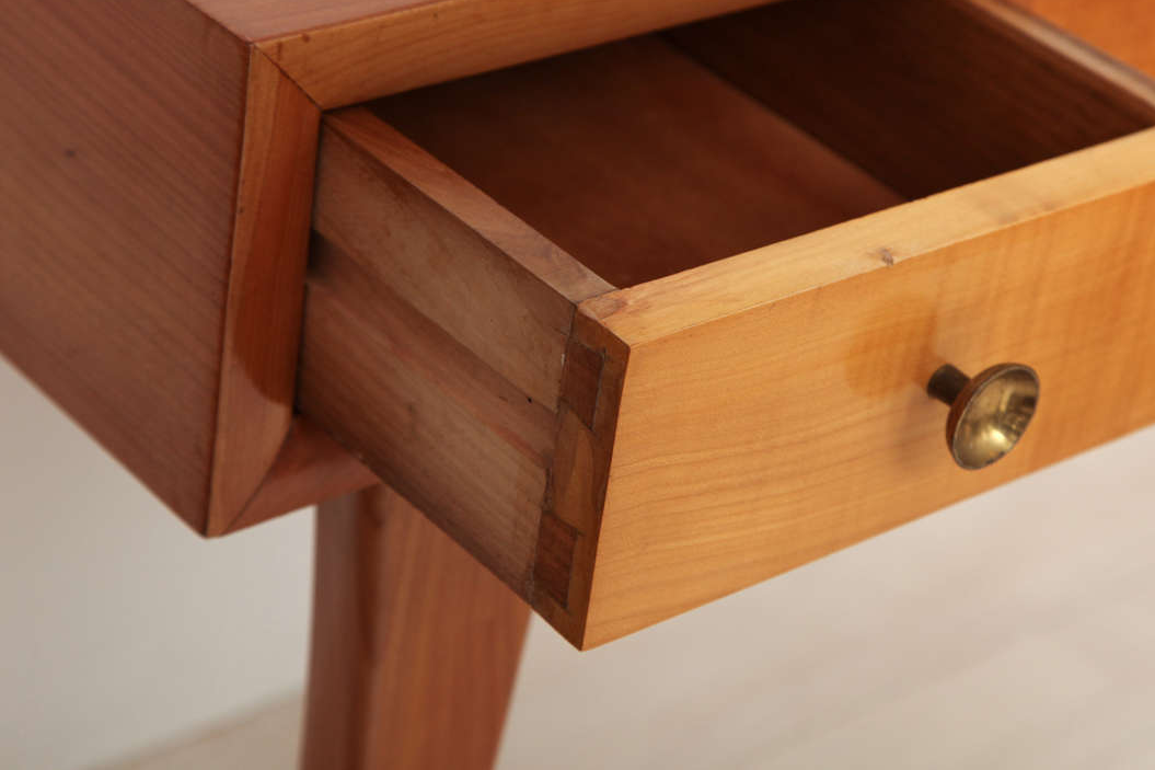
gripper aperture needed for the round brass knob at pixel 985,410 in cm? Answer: I'd estimate 3.1 centimetres.
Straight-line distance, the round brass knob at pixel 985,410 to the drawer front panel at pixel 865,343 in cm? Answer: They're about 5.5 centimetres apart.
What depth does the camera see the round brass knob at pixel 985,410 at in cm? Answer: The depth is 82.0 centimetres.
